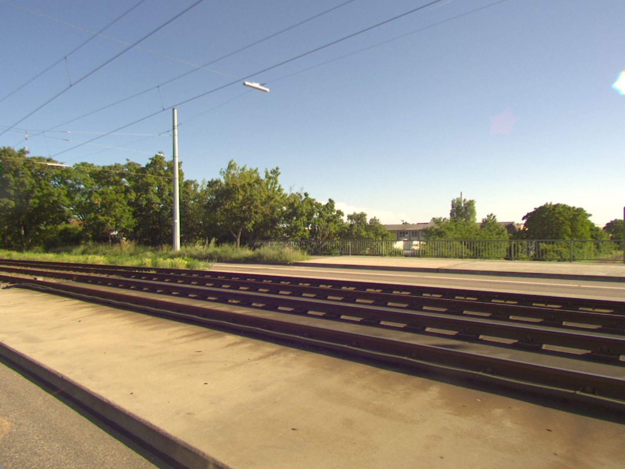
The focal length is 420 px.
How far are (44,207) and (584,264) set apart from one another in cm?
5294

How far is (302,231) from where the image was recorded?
3293 cm

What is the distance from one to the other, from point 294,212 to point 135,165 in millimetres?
25046

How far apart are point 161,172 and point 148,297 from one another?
36.7 metres

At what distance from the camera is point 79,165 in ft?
174

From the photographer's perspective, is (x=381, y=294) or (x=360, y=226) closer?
(x=381, y=294)

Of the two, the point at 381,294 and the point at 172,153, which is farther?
the point at 172,153

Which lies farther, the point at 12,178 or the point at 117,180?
the point at 12,178

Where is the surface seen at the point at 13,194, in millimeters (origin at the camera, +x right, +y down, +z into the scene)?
(-36546, -4694, 49336)

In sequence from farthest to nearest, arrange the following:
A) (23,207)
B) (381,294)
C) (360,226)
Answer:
(23,207), (360,226), (381,294)

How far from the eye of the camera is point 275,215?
34.6 metres

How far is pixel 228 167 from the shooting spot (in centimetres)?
3970

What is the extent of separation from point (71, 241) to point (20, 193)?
9921mm

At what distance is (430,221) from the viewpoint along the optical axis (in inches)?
2810

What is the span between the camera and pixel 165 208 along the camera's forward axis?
45.3 meters

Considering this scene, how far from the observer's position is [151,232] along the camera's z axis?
43.7 meters

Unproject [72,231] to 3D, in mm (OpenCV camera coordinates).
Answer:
(-35468, -336, 60095)

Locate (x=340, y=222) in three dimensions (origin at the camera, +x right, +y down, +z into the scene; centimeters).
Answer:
(237, -102, 3653)

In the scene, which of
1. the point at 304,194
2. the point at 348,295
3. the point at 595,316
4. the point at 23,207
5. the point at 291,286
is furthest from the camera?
the point at 23,207

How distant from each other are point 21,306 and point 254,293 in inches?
193

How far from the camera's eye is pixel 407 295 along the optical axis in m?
9.18

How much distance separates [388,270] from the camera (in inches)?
729

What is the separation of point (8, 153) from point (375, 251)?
49948mm
